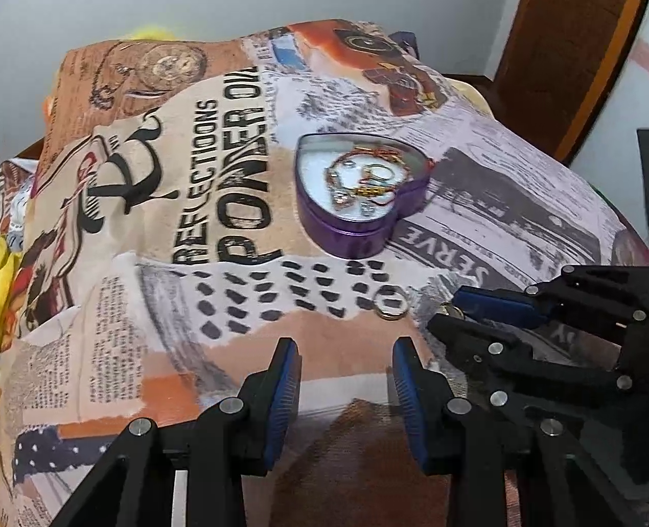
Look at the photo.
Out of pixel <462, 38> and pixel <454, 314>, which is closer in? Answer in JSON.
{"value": "pixel <454, 314>"}
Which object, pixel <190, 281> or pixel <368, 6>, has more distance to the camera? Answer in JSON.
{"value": "pixel <368, 6>"}
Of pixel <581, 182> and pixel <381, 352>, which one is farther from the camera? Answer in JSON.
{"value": "pixel <581, 182>"}
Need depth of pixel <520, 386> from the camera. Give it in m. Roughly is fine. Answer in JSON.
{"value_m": 0.10}
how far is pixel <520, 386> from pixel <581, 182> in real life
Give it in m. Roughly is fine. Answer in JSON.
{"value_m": 0.31}
